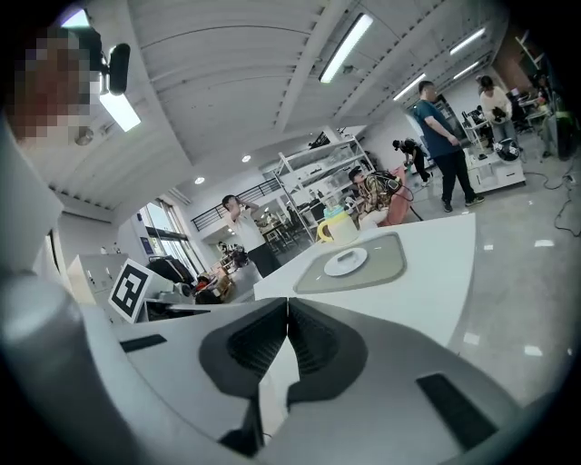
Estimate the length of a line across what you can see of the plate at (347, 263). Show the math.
Actual size ≈ 15.5 cm
Opposite edges: (325, 273), (367, 251)
Apparent size = √((367 − 325)² + (273 − 251)²) = 47 px
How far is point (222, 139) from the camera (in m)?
2.136
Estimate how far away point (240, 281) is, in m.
3.209
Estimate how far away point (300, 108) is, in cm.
235.3
